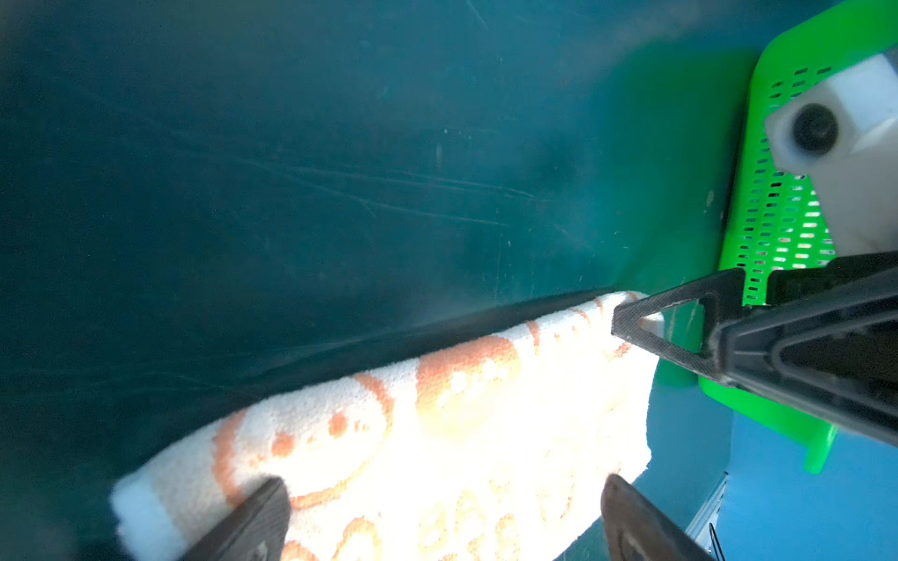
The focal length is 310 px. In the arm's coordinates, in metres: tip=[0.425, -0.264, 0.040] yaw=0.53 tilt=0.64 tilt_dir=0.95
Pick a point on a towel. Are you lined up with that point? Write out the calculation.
Towel: pixel (450, 454)
Spot straight below the gripper: (409, 436)
Error right in the picture ~ 0.019 m
Error up in the picture ~ -0.016 m
Picture right, in the arm's axes = (cos(yaw), sin(yaw)) = (cos(0.53), sin(0.53)) = (0.863, 0.506)
Picture up, in the arm's axes = (-sin(yaw), cos(yaw)) = (-0.506, 0.863)
Move = error right * picture right + error up * picture up = 0.019 * (0.863, 0.506) + (-0.016) * (-0.506, 0.863) = (0.024, -0.004) m
Goal = tip + move = (0.425, -0.264) + (0.024, -0.004) = (0.449, -0.268) m
Distance to move = sqrt(0.024**2 + (-0.004)**2) = 0.024 m
Lined up (within 0.02 m)? 0.024 >= 0.02, so no
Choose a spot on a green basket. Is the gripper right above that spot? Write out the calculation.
Green basket: pixel (778, 232)
Spot straight below the gripper: (409, 436)
Error right in the picture ~ 0.322 m
Error up in the picture ~ 0.059 m
Picture right, in the arm's axes = (cos(yaw), sin(yaw)) = (cos(0.53), sin(0.53)) = (0.863, 0.506)
Picture up, in the arm's axes = (-sin(yaw), cos(yaw)) = (-0.506, 0.863)
Move = error right * picture right + error up * picture up = 0.322 * (0.863, 0.506) + 0.059 * (-0.506, 0.863) = (0.248, 0.214) m
Goal = tip + move = (0.425, -0.264) + (0.248, 0.214) = (0.673, -0.050) m
Distance to move = sqrt(0.248**2 + 0.214**2) = 0.328 m
Lined up (within 0.02 m)? 0.328 >= 0.02, so no
